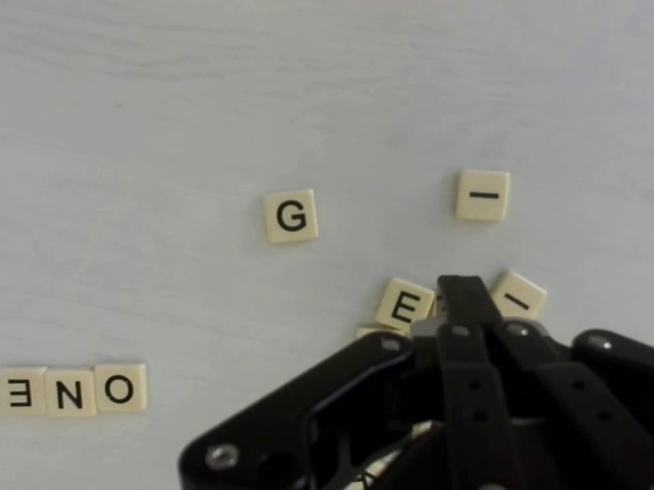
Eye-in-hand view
sensor-to-tilted bar tile at [519, 295] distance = 18.8 cm
measured depth of pixel [159, 334] = 20.4 cm
depth of the single bar at [484, 195] = 18.3 cm
range to pixel [517, 252] = 18.9 cm
pixel [325, 81] z distance from camera = 18.4 cm
pixel [504, 220] distance to camera = 18.7 cm
direct distance the single bar at [484, 195]–pixel [159, 334] = 13.7 cm
distance from camera to pixel [242, 199] = 19.3 cm
